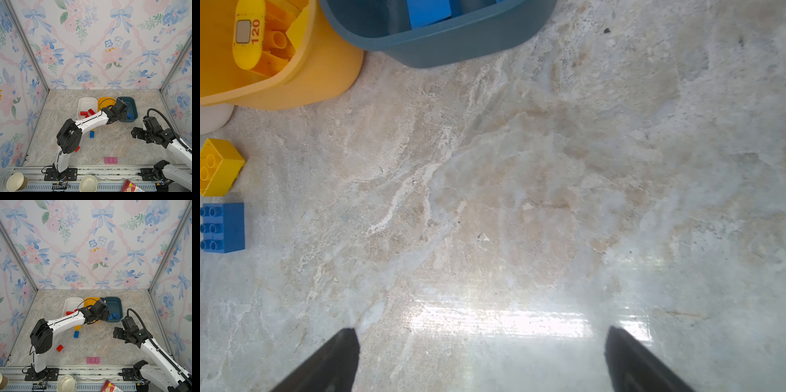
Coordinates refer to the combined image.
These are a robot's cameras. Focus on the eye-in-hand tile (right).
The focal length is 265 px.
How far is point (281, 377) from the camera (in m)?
0.276
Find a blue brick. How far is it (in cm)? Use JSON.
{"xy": [222, 226], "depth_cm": 27.0}
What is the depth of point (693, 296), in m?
0.173
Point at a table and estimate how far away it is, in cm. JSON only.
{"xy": [574, 181], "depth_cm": 19.3}
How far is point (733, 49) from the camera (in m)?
0.165
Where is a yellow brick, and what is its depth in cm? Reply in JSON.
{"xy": [216, 166], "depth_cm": 26.9}
